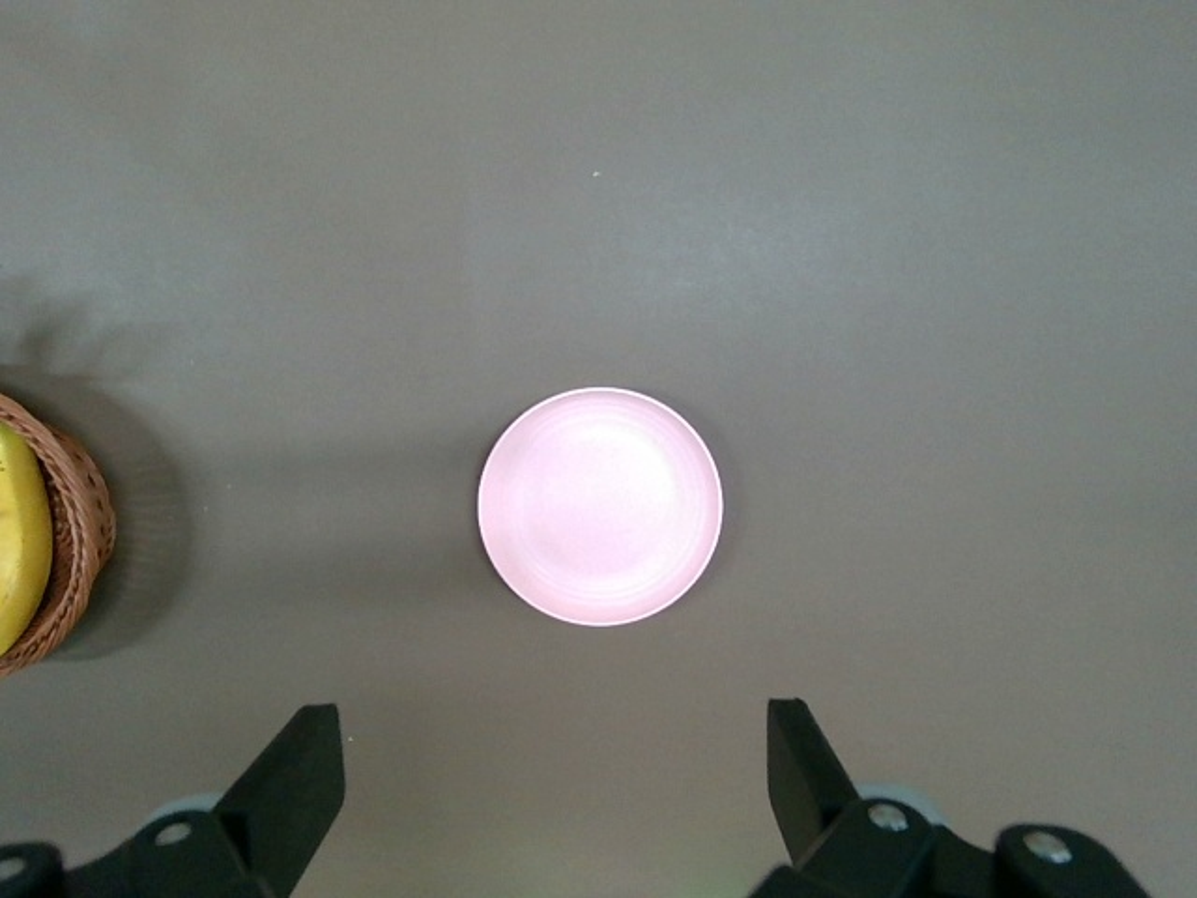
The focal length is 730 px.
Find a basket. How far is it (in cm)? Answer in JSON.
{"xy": [77, 491], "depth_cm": 53.6}
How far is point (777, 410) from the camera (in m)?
0.596
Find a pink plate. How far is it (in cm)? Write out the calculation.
Location: (601, 496)
Opposite edges: (479, 506), (721, 506)
Apparent size = 721 - 479 = 242 px
Actual size ≈ 19.5 cm
Distance = focal length · actual size / apparent size = 730 · 19.5 / 242 = 58.8 cm
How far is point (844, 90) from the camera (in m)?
0.560
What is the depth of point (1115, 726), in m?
0.635
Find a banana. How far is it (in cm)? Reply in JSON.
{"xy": [27, 532], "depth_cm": 55.8}
